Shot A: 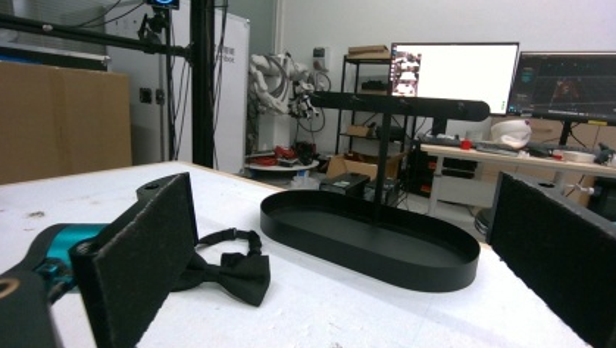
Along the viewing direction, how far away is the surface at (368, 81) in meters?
3.25 metres
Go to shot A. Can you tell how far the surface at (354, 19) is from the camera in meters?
3.19 metres
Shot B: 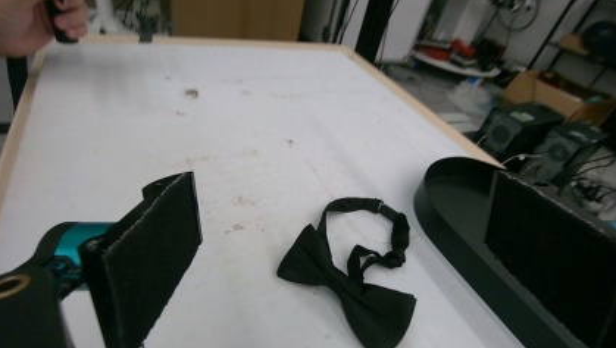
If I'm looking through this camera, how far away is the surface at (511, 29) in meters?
2.80 metres
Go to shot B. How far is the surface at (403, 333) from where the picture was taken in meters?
0.21 metres
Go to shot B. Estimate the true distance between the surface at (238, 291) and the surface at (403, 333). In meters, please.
0.11 metres
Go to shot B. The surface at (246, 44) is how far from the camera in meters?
0.60 metres
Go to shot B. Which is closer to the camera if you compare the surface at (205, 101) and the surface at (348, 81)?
the surface at (205, 101)
